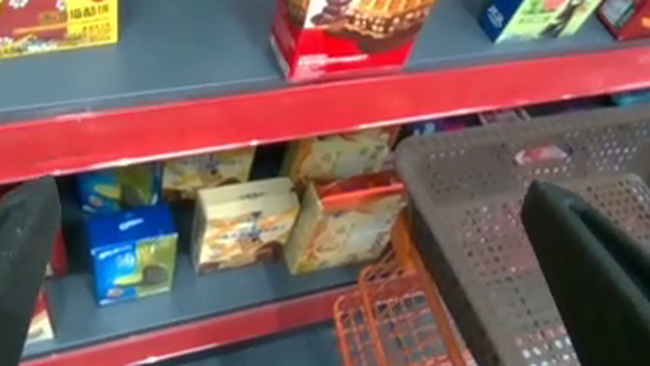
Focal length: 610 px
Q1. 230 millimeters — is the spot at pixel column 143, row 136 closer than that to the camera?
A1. No.

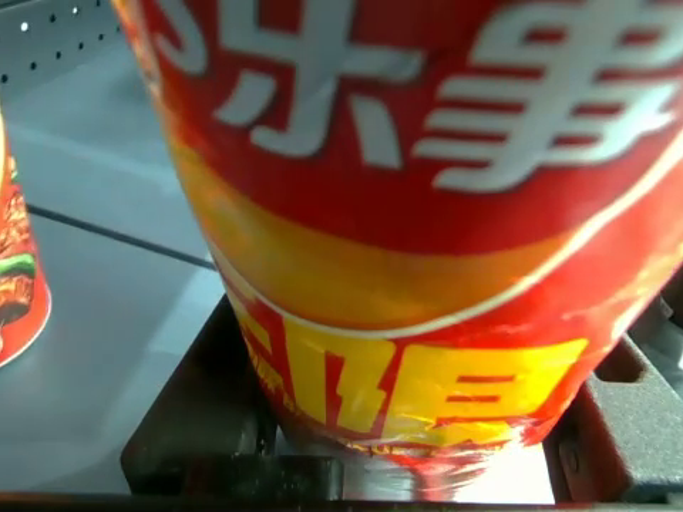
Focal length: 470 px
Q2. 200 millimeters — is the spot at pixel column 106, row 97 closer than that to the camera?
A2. No.

